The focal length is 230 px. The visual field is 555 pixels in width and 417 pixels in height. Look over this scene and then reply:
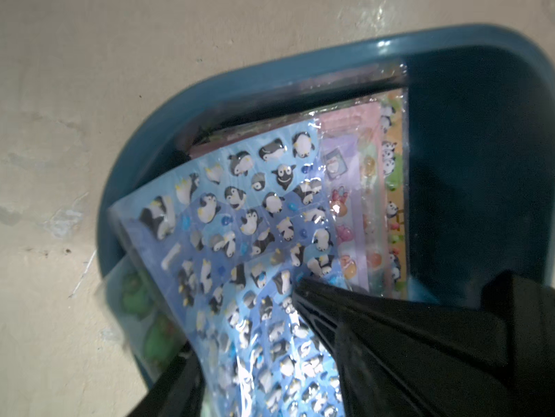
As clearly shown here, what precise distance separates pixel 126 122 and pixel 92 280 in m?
0.09

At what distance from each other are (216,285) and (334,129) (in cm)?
8.0

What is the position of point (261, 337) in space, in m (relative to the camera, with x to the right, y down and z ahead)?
(-0.008, 0.056, 0.109)

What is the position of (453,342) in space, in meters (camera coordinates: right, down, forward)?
(0.060, 0.043, 0.082)

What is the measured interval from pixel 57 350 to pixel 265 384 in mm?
129

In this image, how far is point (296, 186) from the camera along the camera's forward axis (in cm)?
10.9

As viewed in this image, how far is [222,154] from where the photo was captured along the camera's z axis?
0.09m

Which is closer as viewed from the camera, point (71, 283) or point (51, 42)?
point (51, 42)

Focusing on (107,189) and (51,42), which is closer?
(107,189)

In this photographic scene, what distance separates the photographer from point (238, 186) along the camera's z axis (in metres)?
0.10

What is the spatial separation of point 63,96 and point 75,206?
0.05m

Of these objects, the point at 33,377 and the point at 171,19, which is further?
the point at 33,377

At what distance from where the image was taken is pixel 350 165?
0.371ft

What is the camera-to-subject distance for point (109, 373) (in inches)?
5.92

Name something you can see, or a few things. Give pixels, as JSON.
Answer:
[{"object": "teal storage box", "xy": [204, 94]}, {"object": "blue penguin sheet", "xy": [240, 223]}]

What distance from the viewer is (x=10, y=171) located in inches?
4.33

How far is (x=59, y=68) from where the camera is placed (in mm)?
103

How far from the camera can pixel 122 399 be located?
0.518 ft
